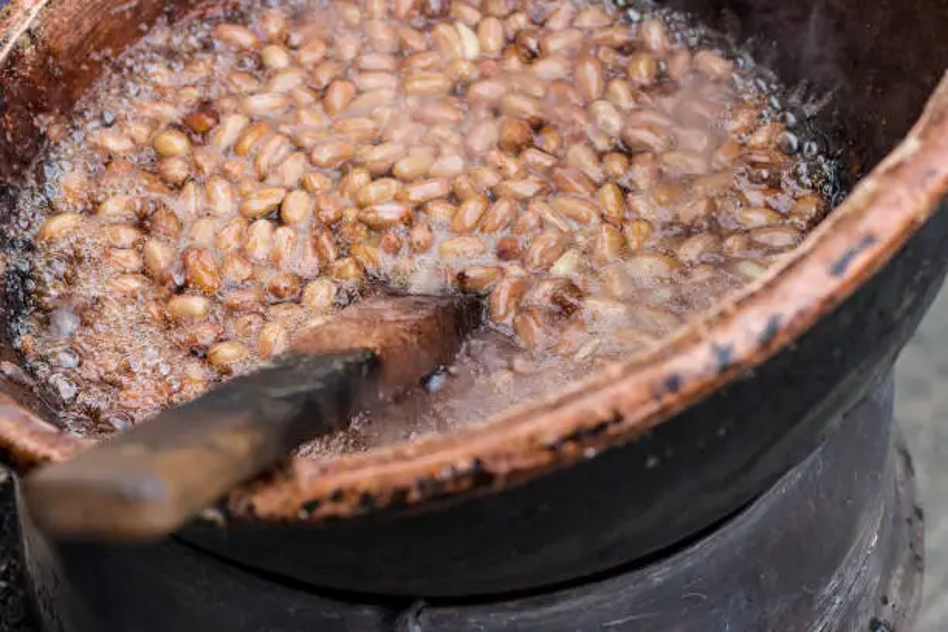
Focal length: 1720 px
Q: distance from camera to the wooden paddle at (247, 420)?
[A] 1315 millimetres
[B] 695 millimetres
A: B
